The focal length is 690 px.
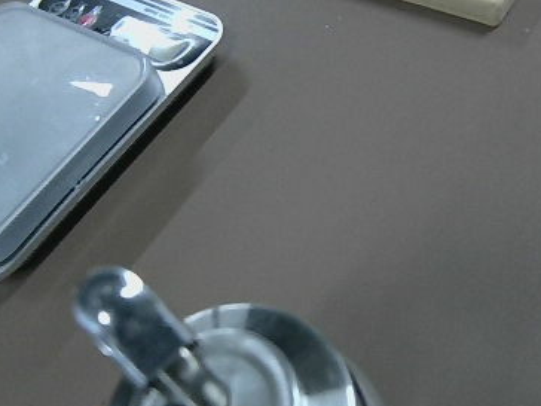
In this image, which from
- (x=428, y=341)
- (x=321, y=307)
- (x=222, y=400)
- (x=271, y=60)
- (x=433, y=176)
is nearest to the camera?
(x=222, y=400)

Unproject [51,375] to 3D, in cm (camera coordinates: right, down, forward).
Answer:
(-10.5, 8.3, 33.8)

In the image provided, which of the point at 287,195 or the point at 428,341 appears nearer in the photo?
the point at 428,341

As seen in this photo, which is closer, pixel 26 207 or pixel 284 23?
pixel 26 207

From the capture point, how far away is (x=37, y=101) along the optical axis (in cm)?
39.1

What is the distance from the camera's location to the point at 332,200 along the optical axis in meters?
0.35

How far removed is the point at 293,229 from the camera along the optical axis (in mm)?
348

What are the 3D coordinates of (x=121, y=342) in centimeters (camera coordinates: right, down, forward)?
(-2.2, 2.0, 10.2)

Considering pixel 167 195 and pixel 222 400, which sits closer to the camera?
pixel 222 400

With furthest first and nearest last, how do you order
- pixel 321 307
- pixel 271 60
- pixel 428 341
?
pixel 271 60
pixel 321 307
pixel 428 341

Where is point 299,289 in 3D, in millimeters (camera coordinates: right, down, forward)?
(14, 41, 329)

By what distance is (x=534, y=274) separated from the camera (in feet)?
0.99

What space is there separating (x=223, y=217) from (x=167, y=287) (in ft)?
0.15

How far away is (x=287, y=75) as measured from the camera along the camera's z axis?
0.41 metres

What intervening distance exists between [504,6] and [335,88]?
0.347 ft

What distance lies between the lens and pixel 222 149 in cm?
38.9

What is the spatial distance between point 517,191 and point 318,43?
0.513 ft

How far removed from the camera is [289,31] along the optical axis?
429 millimetres

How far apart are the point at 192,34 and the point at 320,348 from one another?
0.31 metres

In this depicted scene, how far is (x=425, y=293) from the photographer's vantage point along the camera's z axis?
0.31 m

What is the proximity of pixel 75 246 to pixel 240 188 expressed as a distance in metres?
0.09

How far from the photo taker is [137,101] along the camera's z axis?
381mm

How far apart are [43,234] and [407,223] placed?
0.612 ft
